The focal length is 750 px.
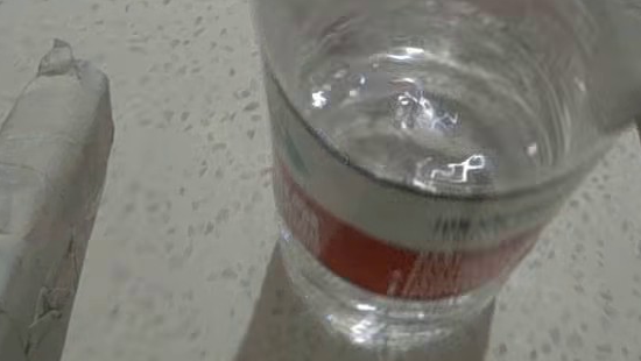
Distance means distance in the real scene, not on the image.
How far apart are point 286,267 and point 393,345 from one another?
37mm

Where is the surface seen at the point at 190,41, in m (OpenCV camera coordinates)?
(-0.043, -0.046, 0.248)

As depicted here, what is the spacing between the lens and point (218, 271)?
0.714 ft

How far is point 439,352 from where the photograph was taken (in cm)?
20.7

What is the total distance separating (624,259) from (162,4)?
0.550 feet

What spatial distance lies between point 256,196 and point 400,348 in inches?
2.39

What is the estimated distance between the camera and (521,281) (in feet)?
0.701

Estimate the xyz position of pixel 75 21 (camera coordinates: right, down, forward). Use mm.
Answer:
(-83, -54, 253)

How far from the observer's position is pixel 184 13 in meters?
0.253

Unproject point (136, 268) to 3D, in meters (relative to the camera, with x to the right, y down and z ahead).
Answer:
(-0.052, 0.025, 0.218)

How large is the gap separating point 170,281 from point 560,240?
112 millimetres

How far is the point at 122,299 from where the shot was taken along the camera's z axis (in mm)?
215

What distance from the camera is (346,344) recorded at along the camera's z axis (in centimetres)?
20.8

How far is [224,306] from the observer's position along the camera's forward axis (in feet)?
0.702

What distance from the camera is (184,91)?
0.791 feet

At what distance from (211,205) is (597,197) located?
0.114m

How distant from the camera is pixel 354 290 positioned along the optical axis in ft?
0.469
